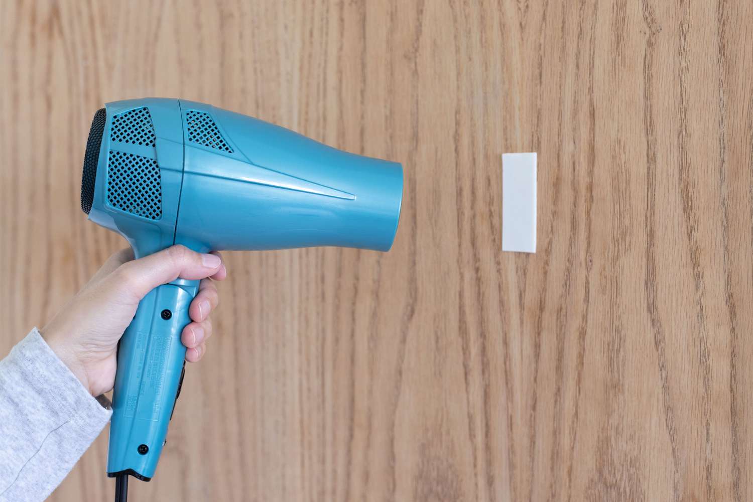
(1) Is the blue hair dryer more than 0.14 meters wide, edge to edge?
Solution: yes
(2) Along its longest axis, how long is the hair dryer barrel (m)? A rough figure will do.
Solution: 0.14
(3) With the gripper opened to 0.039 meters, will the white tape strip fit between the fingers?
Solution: yes
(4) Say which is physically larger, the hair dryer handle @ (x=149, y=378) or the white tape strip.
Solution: hair dryer handle
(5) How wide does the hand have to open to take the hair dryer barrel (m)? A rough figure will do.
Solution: 0.08
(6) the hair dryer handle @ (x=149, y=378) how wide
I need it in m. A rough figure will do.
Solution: 0.04
